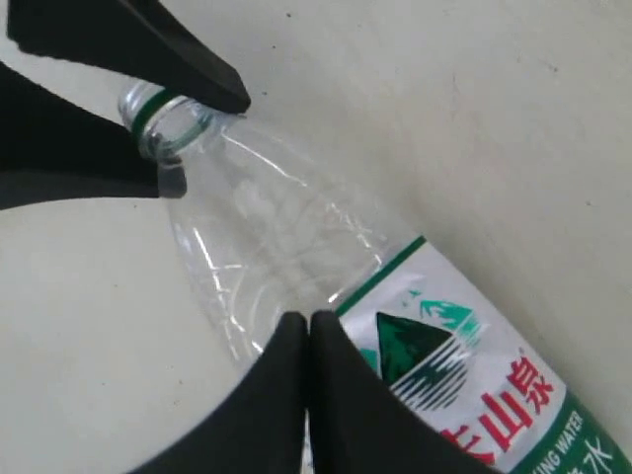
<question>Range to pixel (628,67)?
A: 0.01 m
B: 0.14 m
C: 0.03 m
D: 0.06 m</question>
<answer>B</answer>
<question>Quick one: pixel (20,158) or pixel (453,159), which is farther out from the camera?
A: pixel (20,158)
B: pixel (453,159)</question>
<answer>B</answer>
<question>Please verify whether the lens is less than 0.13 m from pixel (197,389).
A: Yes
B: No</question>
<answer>B</answer>
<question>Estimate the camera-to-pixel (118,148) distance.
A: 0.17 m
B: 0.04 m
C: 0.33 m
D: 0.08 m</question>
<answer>A</answer>
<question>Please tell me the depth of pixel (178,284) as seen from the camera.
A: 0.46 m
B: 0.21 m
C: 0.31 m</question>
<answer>B</answer>
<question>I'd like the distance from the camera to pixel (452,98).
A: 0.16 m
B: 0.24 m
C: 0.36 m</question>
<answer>A</answer>
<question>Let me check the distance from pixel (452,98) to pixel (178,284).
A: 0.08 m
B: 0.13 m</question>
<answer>B</answer>
